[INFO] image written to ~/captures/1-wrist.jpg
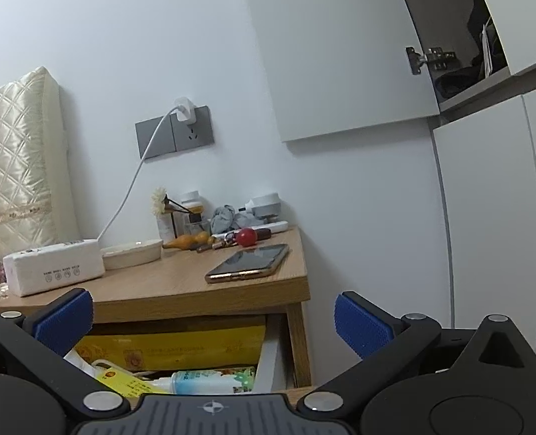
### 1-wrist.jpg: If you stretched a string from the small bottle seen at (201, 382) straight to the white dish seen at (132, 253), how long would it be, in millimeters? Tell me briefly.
Just about 284 mm.

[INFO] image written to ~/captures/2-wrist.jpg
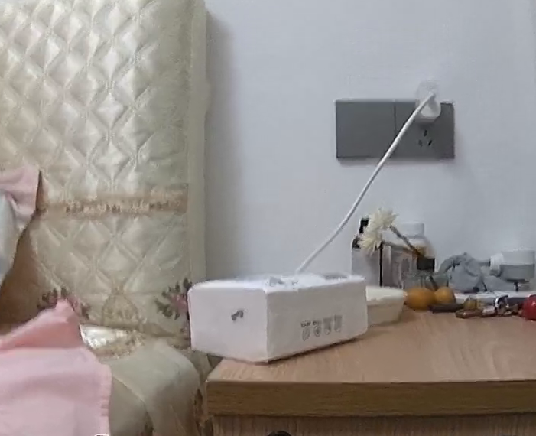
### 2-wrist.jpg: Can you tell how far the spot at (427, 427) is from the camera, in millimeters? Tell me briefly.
Approximately 364 mm.

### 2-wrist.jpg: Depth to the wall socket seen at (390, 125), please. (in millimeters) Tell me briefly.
About 813 mm.

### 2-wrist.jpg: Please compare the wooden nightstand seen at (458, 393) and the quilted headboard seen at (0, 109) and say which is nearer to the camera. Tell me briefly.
The wooden nightstand.

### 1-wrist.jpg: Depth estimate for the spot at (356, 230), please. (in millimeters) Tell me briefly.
Roughly 794 mm.

